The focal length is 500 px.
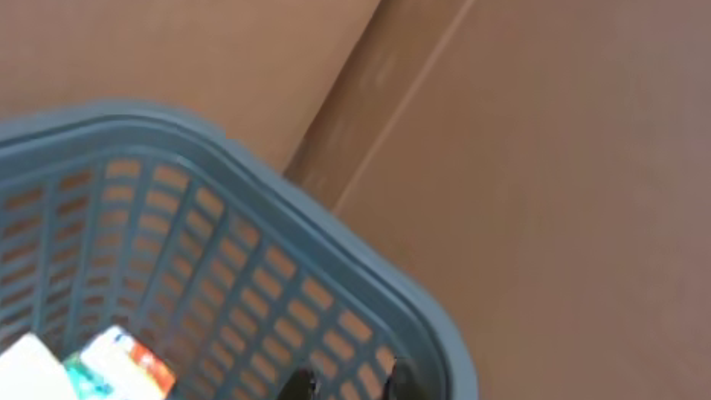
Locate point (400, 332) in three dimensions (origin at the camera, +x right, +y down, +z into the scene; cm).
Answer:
(2.9, 8.6, 32.3)

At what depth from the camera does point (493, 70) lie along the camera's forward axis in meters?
0.55

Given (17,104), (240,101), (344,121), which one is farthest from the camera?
(344,121)

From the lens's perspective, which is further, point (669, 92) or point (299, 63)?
point (299, 63)

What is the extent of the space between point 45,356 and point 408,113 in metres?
0.46

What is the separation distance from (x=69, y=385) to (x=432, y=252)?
1.410ft

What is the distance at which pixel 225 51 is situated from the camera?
475 mm

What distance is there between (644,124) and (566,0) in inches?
5.51

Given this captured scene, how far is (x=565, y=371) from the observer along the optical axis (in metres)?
0.58

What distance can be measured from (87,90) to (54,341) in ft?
0.71

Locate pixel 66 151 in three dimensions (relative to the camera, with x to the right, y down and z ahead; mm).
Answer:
(-182, -30, 301)

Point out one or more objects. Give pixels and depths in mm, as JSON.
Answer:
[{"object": "basket", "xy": [292, 199], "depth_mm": 357}]

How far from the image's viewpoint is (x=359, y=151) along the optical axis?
0.68 m

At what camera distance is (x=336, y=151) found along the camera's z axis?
0.70m

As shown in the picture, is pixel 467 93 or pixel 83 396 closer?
pixel 83 396

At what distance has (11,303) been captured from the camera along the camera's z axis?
1.107ft

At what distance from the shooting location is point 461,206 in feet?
1.99

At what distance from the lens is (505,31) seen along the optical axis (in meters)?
0.54
